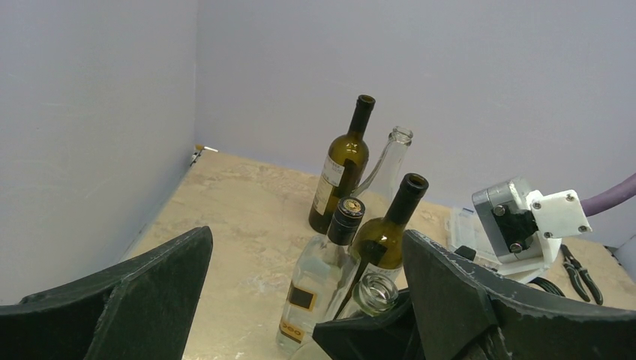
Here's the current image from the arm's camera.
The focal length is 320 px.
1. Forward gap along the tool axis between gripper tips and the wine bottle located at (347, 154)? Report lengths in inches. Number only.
13.1
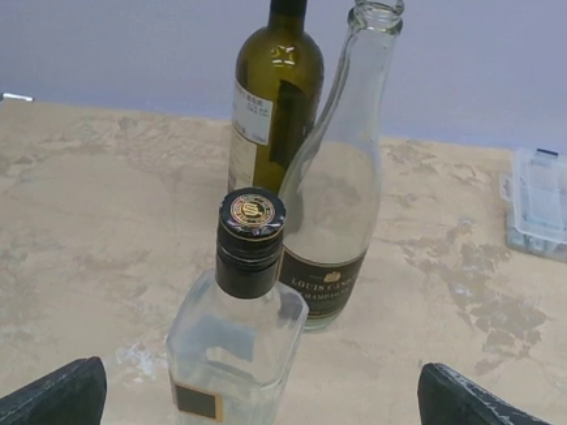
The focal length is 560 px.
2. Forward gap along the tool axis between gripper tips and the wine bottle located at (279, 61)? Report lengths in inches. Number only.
13.5
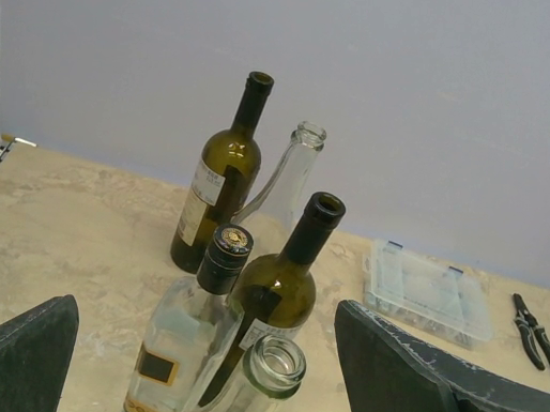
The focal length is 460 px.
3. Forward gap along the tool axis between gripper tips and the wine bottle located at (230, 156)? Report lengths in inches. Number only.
13.9
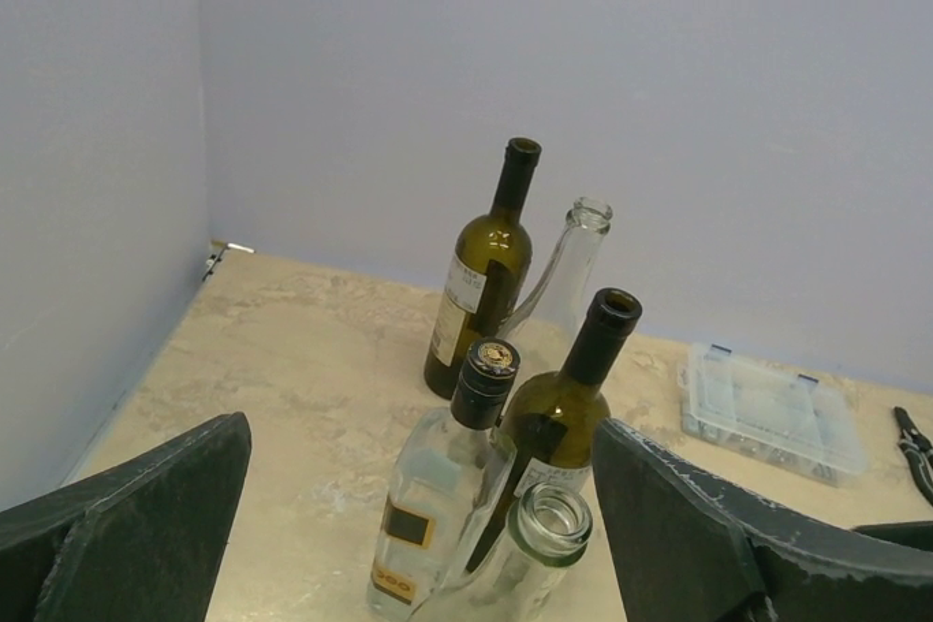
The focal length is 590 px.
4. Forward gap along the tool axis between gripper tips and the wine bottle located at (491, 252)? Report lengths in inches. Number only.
13.3
